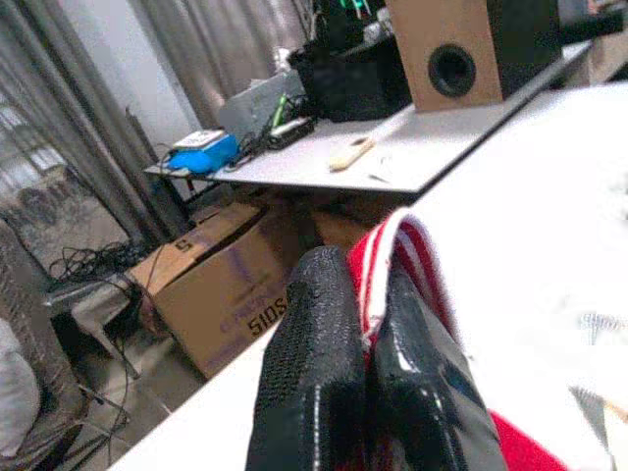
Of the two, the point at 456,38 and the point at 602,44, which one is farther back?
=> Probably the point at 602,44.
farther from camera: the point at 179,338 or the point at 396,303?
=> Farther: the point at 179,338
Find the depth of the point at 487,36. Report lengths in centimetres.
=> Close to 77.5 cm.
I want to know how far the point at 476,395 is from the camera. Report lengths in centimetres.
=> Its depth is about 6.1 cm.
